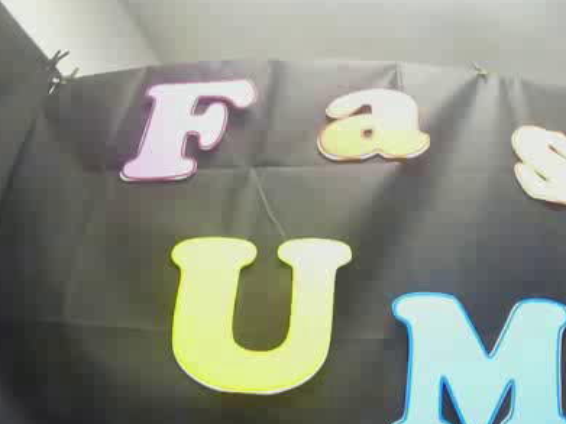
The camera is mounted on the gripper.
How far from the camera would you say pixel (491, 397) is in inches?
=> 26.4
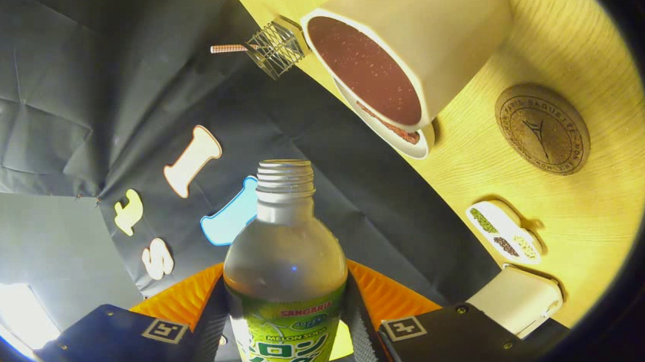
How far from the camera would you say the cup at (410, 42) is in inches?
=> 2.9
